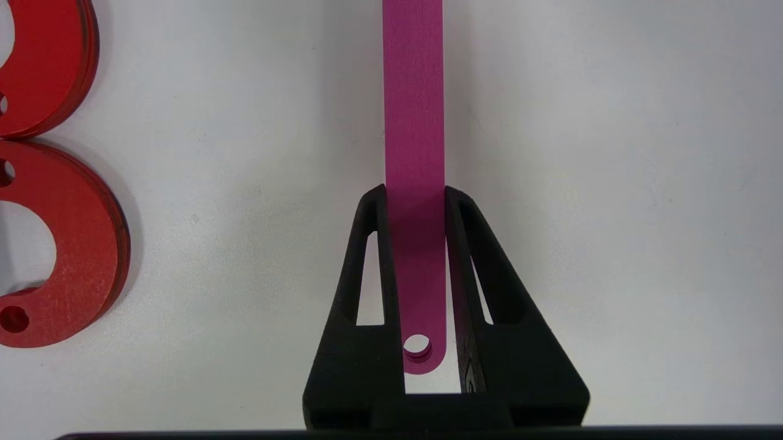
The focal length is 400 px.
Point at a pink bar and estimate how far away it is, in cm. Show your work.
Pixel: (423, 172)
Edges: (387, 187), (444, 186)
Span in pixels = √((444 - 387)² + (187 - 186)²) = 57 px
Real span ≈ 1.7 cm
Distance = focal length · real span / span in pixels = 400 · 1.7 / 57 = 11.9 cm
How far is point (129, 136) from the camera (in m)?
0.137
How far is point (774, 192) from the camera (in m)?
0.150
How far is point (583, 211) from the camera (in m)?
0.148
